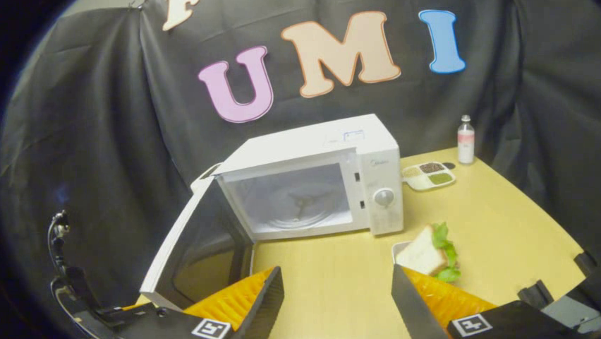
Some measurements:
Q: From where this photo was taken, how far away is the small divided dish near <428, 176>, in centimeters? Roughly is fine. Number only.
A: 65
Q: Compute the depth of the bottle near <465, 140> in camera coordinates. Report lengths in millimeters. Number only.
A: 599
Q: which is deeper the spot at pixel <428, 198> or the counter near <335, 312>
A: spot at pixel <428, 198>
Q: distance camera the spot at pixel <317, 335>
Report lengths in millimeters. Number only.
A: 300
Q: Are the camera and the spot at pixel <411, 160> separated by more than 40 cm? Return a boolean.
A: true
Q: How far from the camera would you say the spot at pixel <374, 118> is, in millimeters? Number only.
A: 601
